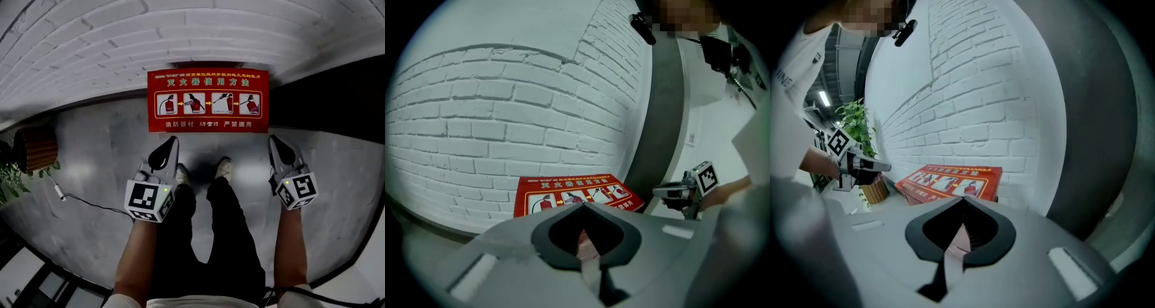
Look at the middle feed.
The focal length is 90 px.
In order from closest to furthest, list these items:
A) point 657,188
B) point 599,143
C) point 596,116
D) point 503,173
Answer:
point 657,188
point 503,173
point 596,116
point 599,143

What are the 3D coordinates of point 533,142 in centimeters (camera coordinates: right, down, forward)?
(-14.3, -3.9, 27.5)

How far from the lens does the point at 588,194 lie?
0.788 ft

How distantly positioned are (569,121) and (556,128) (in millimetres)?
50

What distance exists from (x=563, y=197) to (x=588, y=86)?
0.367 m

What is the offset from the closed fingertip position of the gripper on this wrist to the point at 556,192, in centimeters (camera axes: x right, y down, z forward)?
(-6.4, 4.5, 10.9)

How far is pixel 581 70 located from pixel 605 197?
0.425 m

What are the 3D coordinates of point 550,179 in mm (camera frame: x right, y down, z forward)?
(-83, 76, 262)

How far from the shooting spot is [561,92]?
256 millimetres

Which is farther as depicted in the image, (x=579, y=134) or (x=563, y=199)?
(x=579, y=134)

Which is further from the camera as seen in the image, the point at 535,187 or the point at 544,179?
the point at 544,179

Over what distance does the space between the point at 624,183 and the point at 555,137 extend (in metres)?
0.478

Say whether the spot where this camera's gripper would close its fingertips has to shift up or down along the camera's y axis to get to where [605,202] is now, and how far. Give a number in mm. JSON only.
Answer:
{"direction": "down", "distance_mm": 74}

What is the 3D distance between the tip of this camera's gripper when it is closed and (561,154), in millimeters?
235

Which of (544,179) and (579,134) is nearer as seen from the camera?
(544,179)

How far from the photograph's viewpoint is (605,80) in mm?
299

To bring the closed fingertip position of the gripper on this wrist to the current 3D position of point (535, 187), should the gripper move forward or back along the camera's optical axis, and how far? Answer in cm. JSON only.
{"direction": "forward", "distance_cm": 10.7}

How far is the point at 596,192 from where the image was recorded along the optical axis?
251 millimetres

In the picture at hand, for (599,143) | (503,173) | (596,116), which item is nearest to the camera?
(503,173)

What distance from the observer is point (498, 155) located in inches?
9.37

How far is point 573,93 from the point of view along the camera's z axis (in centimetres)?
27.3

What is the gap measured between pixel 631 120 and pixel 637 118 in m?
0.044

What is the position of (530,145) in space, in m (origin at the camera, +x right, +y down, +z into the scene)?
(-0.153, -0.028, 0.274)

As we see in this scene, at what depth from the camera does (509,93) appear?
0.197m

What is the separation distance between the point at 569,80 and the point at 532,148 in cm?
25.6

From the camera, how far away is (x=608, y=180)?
332 mm

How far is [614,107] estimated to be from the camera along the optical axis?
1.168 feet
